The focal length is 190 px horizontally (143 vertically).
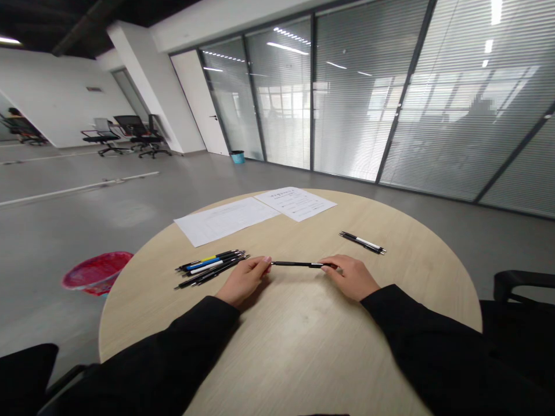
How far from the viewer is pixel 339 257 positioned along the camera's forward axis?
367 mm

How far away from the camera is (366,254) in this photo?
1.511 ft

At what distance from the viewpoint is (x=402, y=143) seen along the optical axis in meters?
3.288

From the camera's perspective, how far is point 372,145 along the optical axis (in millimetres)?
4820

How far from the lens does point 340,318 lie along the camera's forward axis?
1.068 ft

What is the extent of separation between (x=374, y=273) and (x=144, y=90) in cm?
585.5

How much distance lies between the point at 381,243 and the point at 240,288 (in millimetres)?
394

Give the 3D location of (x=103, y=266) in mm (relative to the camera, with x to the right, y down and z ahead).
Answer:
(-1030, 474, 1303)

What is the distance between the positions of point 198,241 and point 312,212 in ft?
1.260

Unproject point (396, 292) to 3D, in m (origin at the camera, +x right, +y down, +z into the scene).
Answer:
(0.229, 0.216, 0.323)

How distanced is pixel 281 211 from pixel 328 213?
6.86 inches

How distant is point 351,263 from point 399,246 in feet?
0.761

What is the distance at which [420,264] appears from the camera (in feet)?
1.341

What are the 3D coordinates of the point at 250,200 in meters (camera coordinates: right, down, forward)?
(-0.108, -0.044, 0.817)

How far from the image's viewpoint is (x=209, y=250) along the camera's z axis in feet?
1.797

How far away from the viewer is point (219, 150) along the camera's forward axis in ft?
15.732

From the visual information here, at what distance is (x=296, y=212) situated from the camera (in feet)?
2.264
